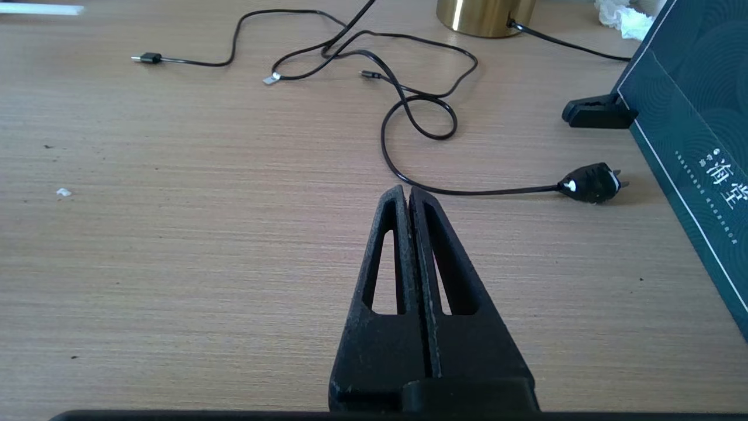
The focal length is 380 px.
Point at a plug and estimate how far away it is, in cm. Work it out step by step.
Position in the image: (591, 185)
Edges: (561, 192), (618, 178)
Size in pixels = sqrt((618 - 561)^2 + (192 - 178)^2) = 59 px
True size: about 4.5 cm
Distance from the camera = focal length * true size / size in pixels = 380 * 4.5 / 59 = 29.0 cm
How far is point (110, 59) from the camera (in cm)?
41.8
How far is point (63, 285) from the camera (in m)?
0.254
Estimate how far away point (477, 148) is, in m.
0.346
